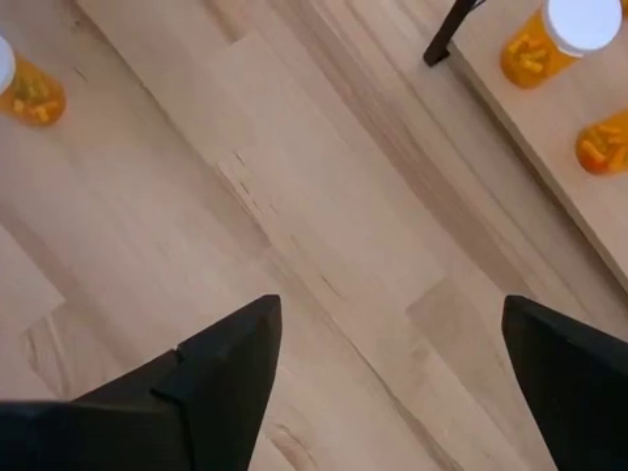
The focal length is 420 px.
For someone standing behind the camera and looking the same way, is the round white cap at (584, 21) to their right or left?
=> right
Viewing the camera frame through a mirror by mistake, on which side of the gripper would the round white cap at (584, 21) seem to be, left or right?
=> left
